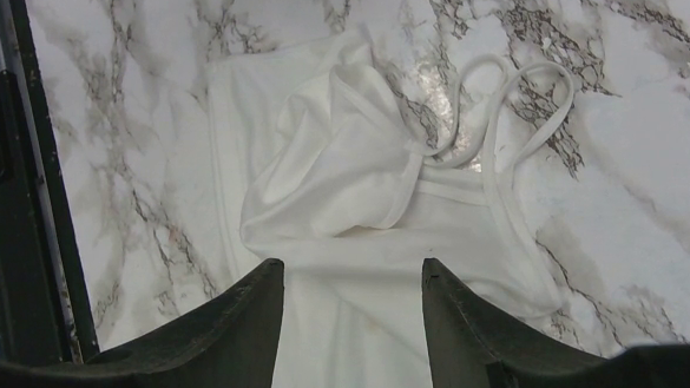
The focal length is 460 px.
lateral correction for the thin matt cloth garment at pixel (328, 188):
left
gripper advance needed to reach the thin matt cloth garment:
4.6 inches
